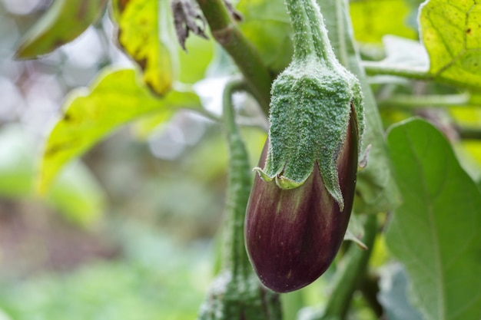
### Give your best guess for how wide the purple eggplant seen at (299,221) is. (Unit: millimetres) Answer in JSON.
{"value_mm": 40}

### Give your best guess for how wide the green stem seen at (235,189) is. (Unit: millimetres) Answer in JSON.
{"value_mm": 10}

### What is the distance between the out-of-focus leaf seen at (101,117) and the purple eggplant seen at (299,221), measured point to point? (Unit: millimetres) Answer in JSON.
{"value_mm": 267}

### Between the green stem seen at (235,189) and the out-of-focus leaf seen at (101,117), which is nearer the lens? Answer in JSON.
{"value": "green stem"}

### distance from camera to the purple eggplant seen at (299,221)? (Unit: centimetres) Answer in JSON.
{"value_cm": 33.6}

